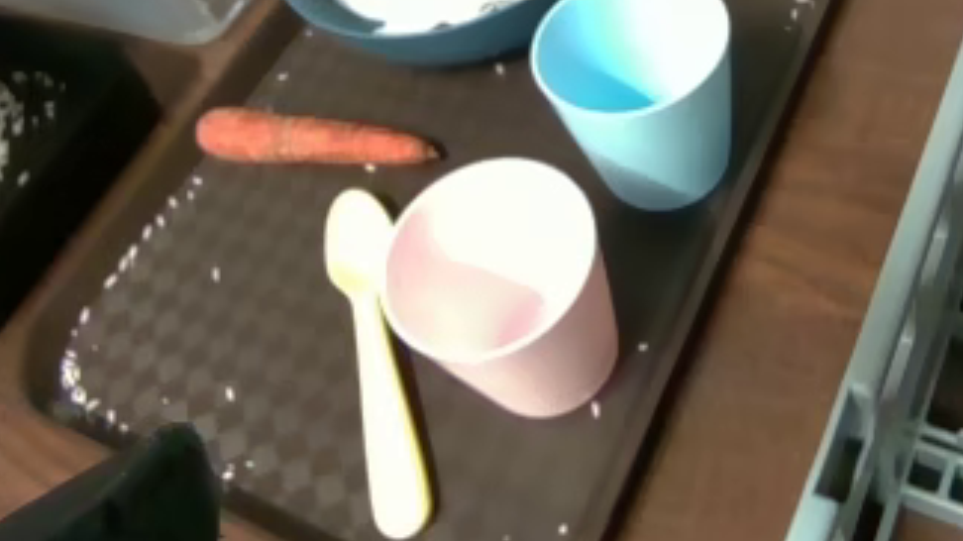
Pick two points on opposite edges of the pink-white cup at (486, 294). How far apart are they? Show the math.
Real size ~ 7.5 cm
Endpoints: (389, 314), (604, 271)
Apparent size = sqrt((604 - 389)**2 + (314 - 271)**2) = 219 px
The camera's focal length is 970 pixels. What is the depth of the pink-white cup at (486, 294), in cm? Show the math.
Distance from the camera = focal length * real size / apparent size = 970 * 7.5 / 219 = 33.2 cm
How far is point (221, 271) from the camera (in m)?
0.454
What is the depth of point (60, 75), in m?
0.563
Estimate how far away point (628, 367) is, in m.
0.378
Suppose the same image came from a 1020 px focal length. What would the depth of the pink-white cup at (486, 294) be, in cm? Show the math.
Distance from the camera = focal length * real size / apparent size = 1020 * 7.5 / 219 = 34.9 cm
